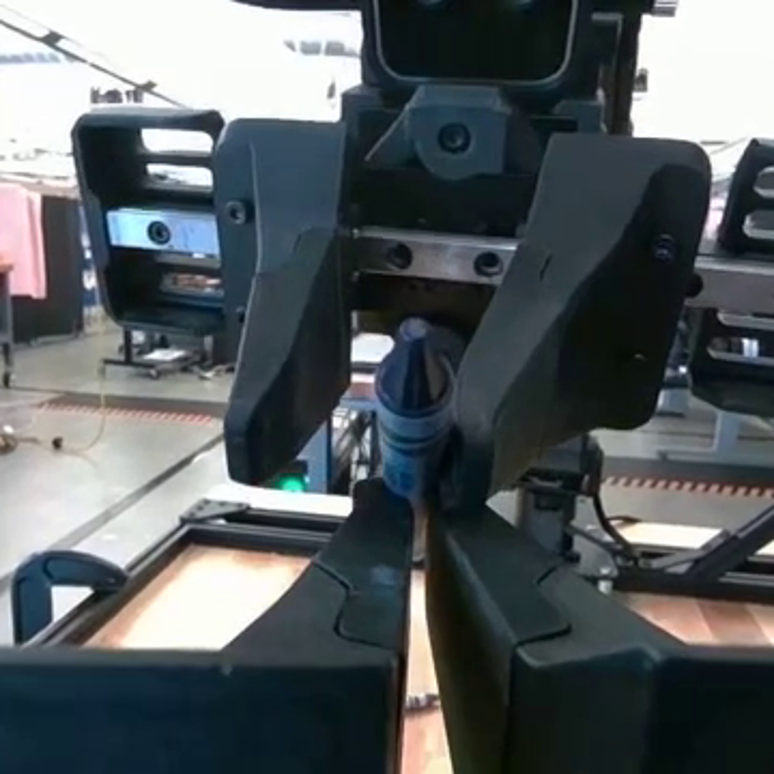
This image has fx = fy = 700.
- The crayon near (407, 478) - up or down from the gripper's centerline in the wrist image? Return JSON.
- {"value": "up"}
